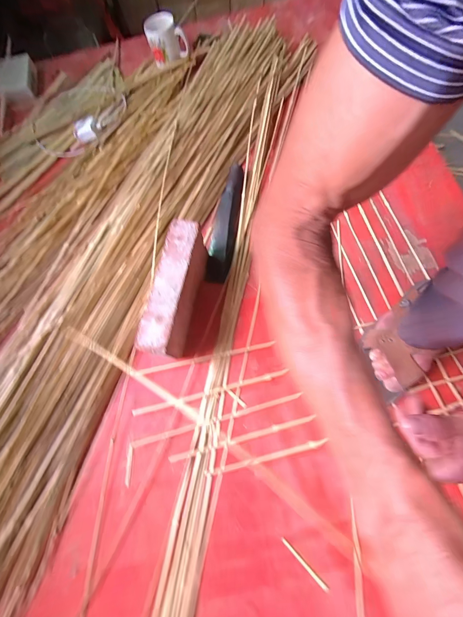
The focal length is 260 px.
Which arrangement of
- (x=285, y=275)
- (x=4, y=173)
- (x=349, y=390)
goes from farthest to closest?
(x=4, y=173)
(x=285, y=275)
(x=349, y=390)

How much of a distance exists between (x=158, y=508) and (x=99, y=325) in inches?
12.32

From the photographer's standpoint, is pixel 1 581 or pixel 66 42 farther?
pixel 66 42

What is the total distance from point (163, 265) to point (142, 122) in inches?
18.29

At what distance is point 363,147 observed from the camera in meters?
0.150

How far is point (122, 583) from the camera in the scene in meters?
0.369

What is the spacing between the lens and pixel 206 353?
0.469m

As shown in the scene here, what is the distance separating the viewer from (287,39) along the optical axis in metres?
0.697

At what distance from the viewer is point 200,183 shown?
580 mm

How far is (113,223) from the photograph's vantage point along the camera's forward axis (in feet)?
1.712

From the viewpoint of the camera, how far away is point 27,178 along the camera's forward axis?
64.1 centimetres

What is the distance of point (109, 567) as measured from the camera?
0.376m

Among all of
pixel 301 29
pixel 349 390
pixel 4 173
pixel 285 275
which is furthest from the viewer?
pixel 301 29

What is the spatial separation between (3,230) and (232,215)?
496 millimetres

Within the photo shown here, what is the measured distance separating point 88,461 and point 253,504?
27.2cm

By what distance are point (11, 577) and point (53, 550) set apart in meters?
0.057

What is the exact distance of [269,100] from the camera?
643mm

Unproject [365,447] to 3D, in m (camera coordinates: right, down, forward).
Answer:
(0.079, 0.082, 0.152)

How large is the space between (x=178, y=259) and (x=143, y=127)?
1.460 ft

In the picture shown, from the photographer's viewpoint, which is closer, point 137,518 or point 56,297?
point 137,518

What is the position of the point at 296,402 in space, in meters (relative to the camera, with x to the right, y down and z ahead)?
(0.111, 0.162, 0.442)

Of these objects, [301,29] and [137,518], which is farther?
[301,29]

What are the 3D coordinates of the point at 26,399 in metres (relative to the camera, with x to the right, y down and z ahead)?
(-0.339, 0.151, 0.427)
